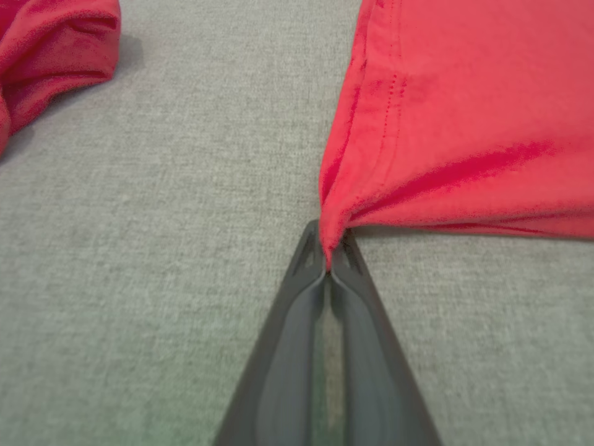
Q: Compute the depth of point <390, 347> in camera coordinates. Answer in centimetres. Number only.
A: 6.2
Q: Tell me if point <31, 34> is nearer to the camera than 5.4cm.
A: no
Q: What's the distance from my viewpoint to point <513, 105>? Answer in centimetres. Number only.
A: 11.8
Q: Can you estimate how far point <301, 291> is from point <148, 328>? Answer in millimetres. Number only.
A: 49
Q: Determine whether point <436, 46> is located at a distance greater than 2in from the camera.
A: yes
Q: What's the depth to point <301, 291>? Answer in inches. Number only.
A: 2.9
